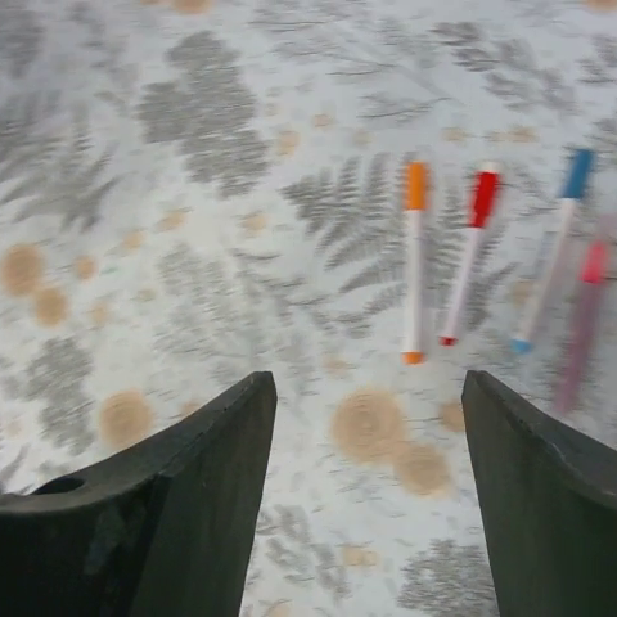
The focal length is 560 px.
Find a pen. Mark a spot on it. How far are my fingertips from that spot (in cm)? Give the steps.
Where the fingertips would meet: at (368, 383), depth ~ 14.9 cm
Pen: at (545, 286), depth ~ 31.5 cm
Forward = object depth - fingertip depth = 31.5 - 14.9 = 16.6 cm
Right of the fingertips ~ 9.9 cm
Down from the fingertips ~ -3.5 cm
Distance = sqrt(forward**2 + right**2 + down**2) = sqrt(16.6**2 + 9.9**2 + (-3.5)**2) = 19.6 cm
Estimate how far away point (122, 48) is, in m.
0.41
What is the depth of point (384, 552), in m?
0.33
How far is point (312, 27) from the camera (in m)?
0.38
